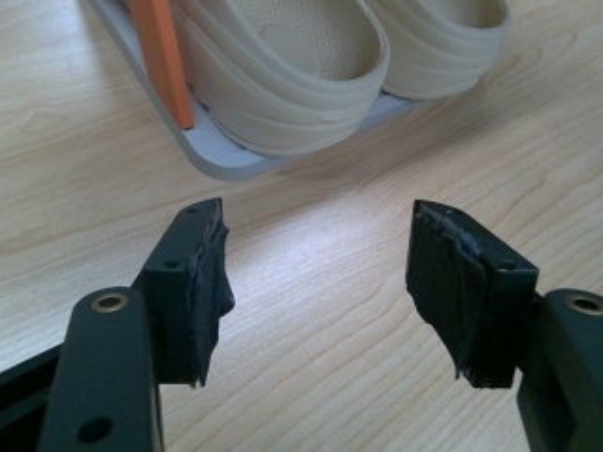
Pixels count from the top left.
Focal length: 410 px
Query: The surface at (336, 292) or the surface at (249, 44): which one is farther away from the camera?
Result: the surface at (336, 292)
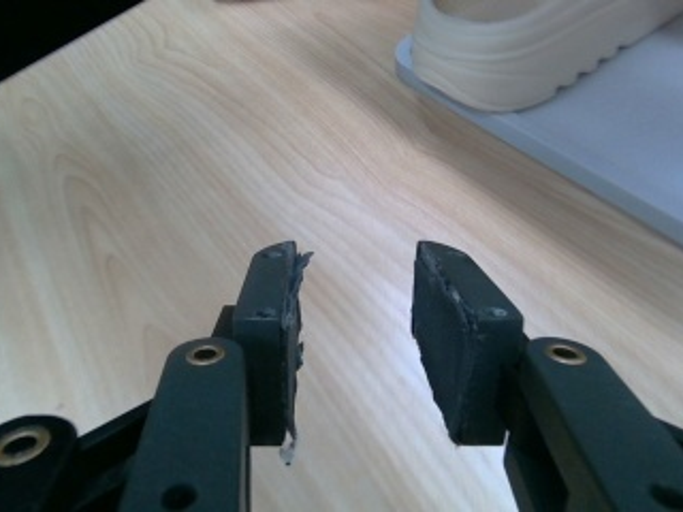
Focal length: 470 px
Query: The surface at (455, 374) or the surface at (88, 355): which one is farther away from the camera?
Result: the surface at (88, 355)
